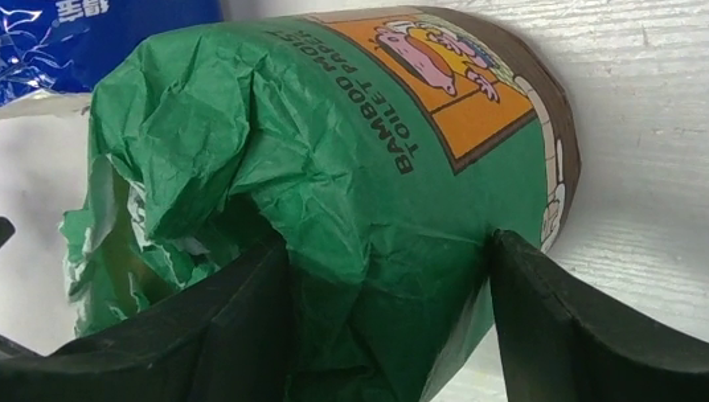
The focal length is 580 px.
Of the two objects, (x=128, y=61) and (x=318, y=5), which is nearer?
(x=128, y=61)

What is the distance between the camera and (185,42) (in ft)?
0.427

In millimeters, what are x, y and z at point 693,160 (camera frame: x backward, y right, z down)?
(-172, 108, -13)

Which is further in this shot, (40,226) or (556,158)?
(40,226)

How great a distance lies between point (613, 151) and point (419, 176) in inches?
3.73

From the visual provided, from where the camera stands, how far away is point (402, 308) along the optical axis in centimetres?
12.4

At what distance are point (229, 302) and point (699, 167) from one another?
5.99 inches

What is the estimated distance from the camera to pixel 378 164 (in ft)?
0.398

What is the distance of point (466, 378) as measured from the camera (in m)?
0.244

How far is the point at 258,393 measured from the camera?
11.0 cm

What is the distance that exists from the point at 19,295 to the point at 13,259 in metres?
0.032

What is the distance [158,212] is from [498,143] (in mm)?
85

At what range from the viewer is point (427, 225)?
12.6 centimetres

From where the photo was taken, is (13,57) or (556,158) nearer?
(556,158)

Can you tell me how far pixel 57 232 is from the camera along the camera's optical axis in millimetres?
443

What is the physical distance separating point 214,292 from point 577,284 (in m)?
0.063

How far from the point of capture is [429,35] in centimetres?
16.2

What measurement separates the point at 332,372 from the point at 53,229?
15.17 inches

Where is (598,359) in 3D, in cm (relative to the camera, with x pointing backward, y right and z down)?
(-6.8, 3.0, 1.9)

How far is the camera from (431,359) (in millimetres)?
129

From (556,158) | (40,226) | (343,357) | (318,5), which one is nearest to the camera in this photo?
(343,357)

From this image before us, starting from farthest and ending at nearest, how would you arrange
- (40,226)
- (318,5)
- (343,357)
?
(40,226)
(318,5)
(343,357)

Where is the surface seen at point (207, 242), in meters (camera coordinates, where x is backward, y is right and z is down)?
(-0.135, -0.033, 0.009)
